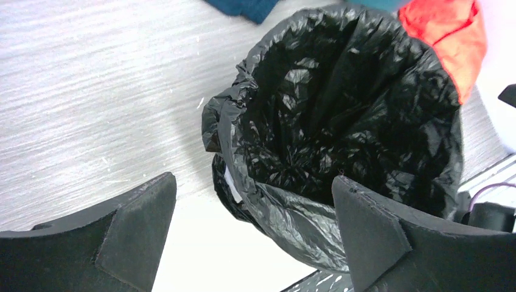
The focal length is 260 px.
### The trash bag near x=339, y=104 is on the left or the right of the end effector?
right

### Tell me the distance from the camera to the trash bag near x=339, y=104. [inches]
14.2 inches

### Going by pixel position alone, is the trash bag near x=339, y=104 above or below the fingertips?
above

